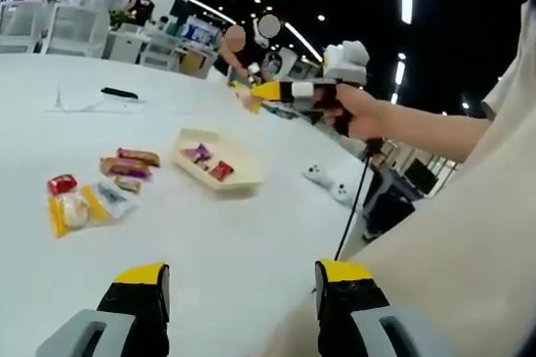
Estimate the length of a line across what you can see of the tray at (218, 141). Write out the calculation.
Real size ≈ 20.9 cm
Edge pixels: (178, 135), (256, 187)
Size in pixels = √((256 − 178)² + (187 − 135)²) = 94 px
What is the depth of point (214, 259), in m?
0.269
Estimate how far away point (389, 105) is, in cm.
25.6
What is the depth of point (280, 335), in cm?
20.0
